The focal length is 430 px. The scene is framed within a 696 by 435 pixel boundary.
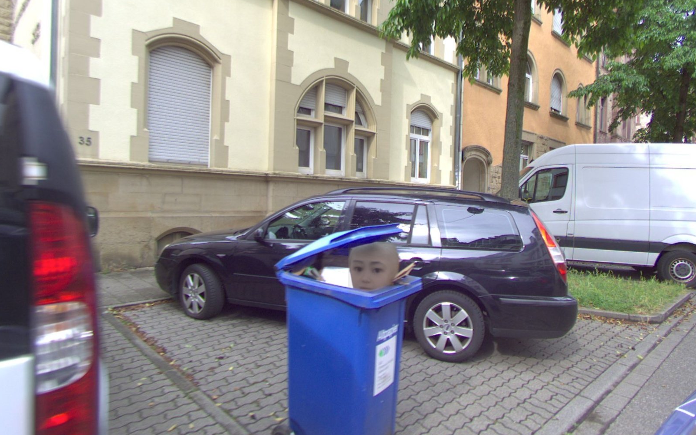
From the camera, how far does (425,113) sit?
12967 millimetres

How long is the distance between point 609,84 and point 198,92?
14003mm

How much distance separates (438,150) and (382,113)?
9.62 feet

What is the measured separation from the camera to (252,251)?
4509 millimetres

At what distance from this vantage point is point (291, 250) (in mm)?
4452

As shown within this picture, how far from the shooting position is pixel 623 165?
833 centimetres

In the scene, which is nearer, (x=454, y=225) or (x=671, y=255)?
(x=454, y=225)

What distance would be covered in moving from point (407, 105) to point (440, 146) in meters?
1.93

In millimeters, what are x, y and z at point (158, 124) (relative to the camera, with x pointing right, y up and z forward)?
(-3372, 1591, 7549)

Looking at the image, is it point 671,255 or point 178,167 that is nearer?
point 178,167

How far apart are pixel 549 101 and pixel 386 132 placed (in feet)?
37.7

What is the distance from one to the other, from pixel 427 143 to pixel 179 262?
9891 mm

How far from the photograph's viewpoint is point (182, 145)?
7.84 m

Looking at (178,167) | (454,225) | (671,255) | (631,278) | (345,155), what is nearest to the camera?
(454,225)

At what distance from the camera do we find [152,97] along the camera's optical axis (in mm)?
7427

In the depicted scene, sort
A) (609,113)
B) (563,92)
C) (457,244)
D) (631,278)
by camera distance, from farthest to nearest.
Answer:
(609,113) > (563,92) > (631,278) > (457,244)

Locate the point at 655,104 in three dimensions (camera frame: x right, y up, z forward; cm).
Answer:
(1246, 440, 1741)

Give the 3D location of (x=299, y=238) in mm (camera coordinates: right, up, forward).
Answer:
(-522, -214, 4566)

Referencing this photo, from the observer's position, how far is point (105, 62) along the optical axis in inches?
38.6

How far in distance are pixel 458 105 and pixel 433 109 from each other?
1.18 meters

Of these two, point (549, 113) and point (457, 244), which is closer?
point (457, 244)

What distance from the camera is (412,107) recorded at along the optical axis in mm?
12151

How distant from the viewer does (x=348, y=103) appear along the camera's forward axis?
33.9 feet
